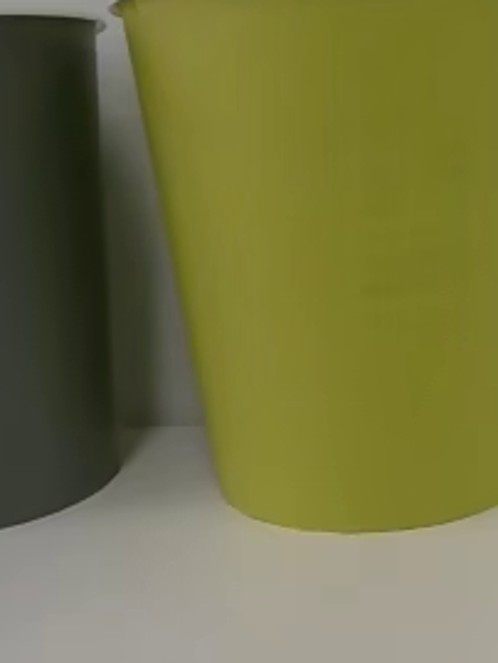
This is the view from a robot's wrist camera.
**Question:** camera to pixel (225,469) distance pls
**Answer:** Looks like 47.1 cm.

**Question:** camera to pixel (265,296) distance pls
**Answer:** Looks like 41.2 cm.

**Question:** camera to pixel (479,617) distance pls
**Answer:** Looks like 34.4 cm.

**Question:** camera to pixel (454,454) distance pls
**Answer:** Looks like 42.4 cm.

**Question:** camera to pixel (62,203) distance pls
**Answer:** Looks like 46.8 cm.

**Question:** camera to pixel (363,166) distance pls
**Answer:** Looks like 38.5 cm.

